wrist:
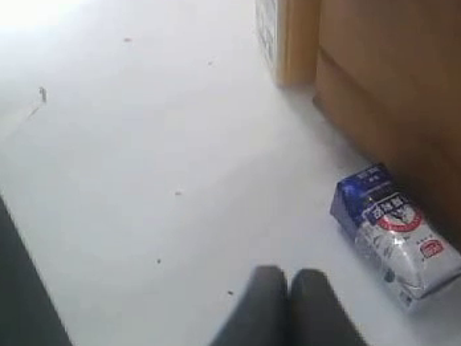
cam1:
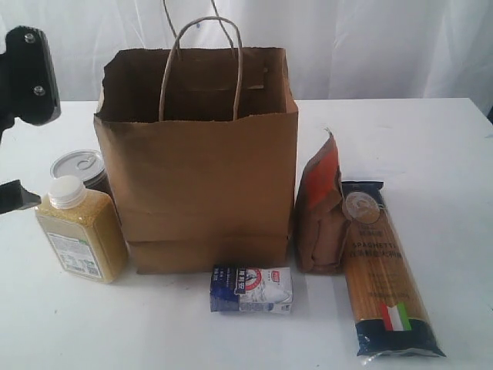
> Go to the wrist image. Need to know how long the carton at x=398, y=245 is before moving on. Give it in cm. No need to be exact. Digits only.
11
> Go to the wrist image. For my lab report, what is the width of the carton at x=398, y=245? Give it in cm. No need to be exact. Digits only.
5
